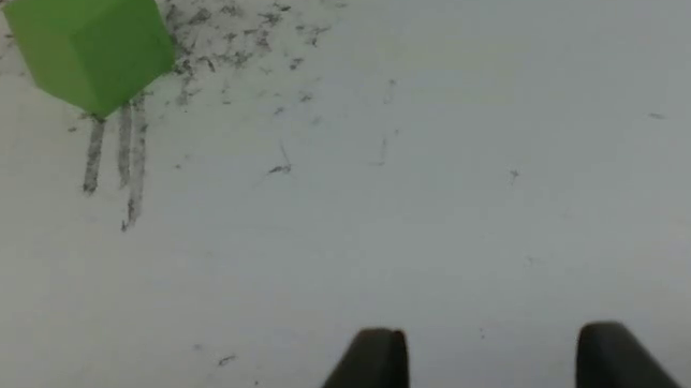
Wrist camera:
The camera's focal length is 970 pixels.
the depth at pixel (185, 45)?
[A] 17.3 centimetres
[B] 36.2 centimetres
[B] 36.2 centimetres
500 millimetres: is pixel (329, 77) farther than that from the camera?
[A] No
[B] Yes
[A] No
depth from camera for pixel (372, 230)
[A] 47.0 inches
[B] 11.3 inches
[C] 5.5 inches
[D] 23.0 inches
[B] 11.3 inches
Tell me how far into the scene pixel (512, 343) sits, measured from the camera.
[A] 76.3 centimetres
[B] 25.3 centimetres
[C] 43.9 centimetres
[B] 25.3 centimetres
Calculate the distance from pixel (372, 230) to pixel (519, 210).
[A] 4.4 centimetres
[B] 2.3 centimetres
[A] 4.4 centimetres
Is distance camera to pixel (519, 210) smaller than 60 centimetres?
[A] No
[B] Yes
[B] Yes
